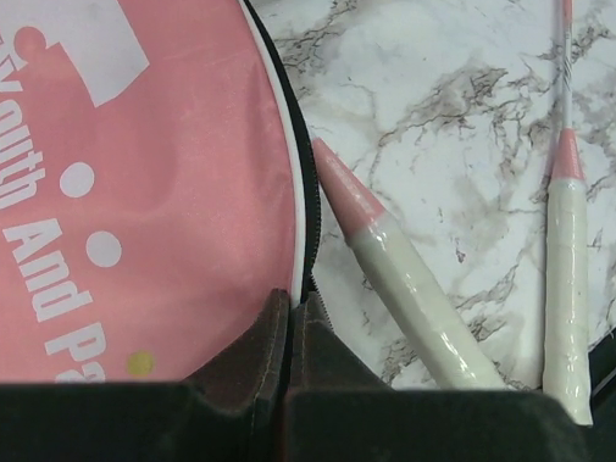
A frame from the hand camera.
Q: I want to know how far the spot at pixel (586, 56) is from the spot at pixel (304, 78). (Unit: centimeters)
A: ~26.6 cm.
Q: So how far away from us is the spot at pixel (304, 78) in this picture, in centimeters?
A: ~28.8 cm.
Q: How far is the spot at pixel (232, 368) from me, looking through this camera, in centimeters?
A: ~8.7 cm.
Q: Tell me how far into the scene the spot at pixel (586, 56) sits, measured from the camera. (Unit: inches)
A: ~15.6 in.
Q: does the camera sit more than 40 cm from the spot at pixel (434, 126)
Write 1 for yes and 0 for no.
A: 0
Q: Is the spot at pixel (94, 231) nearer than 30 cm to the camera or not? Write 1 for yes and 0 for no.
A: 1
